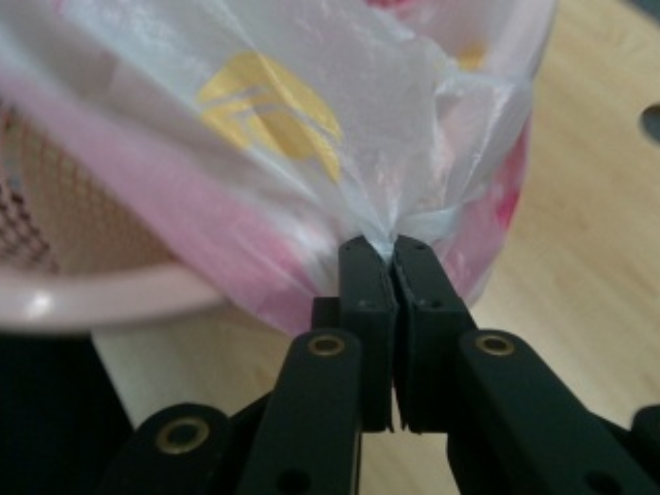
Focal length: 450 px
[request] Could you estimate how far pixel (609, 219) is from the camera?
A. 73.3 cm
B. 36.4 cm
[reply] B
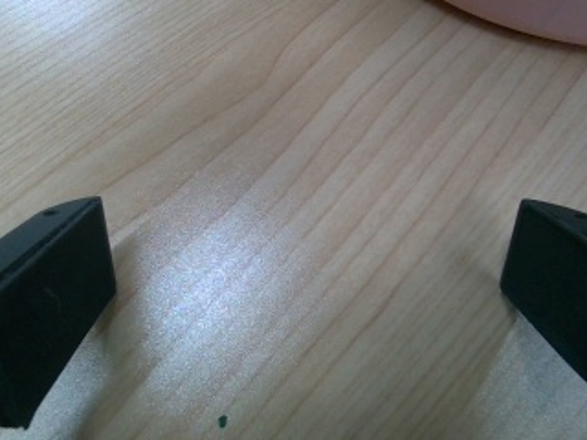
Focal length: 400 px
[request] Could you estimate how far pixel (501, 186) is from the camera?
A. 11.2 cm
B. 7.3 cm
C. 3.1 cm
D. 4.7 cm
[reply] A
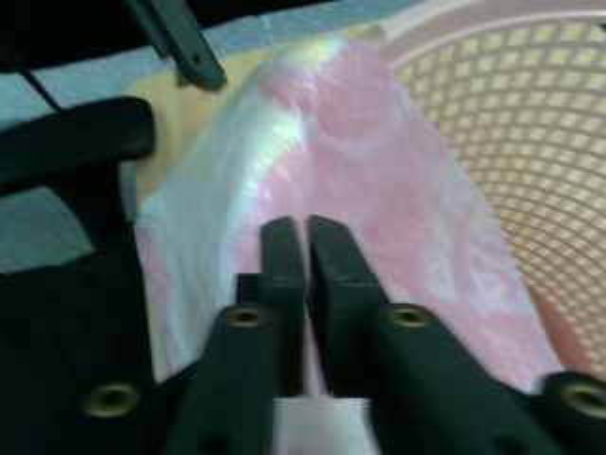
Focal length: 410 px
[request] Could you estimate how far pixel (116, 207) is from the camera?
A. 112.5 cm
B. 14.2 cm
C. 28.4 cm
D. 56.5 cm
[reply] D
